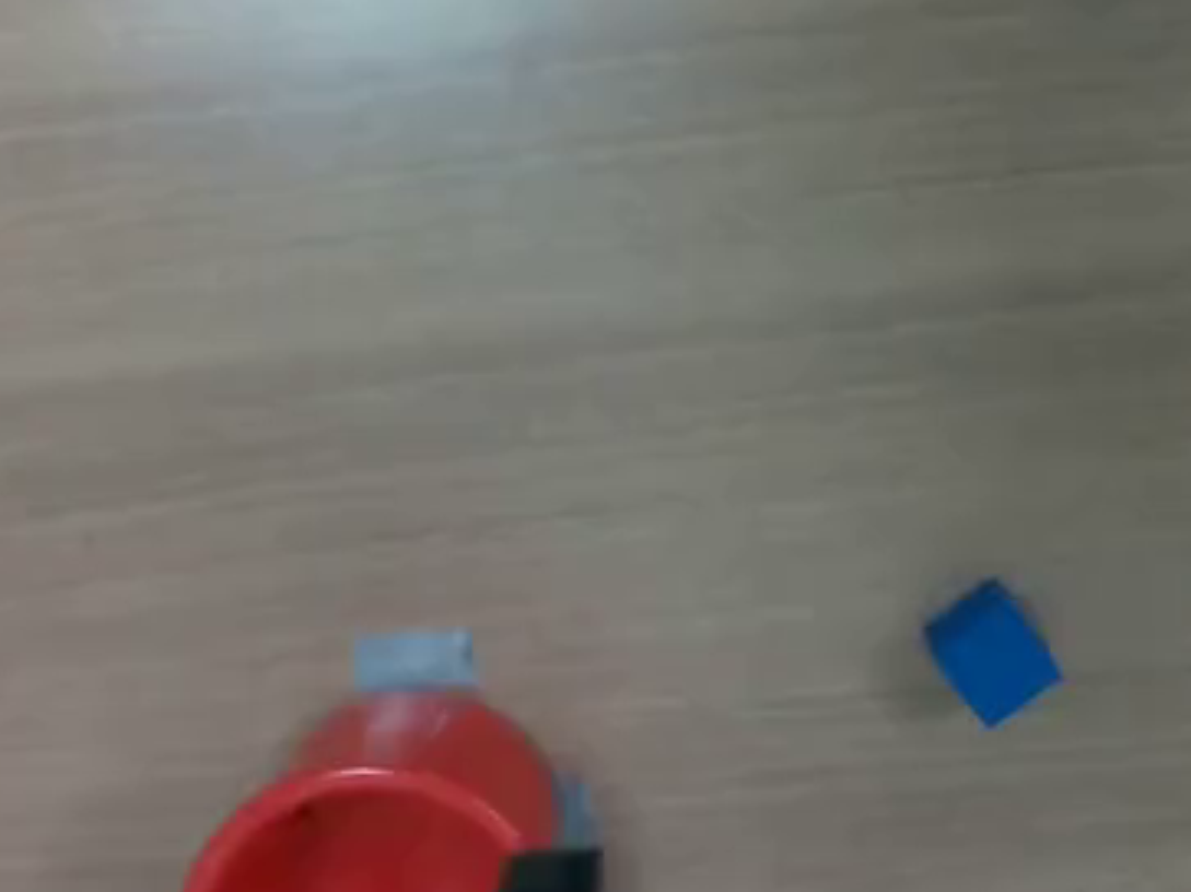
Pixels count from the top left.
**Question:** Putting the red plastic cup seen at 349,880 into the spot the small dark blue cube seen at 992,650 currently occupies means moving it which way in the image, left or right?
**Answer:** Right.

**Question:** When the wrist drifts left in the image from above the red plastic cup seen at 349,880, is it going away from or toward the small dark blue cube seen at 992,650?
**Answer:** Away from.

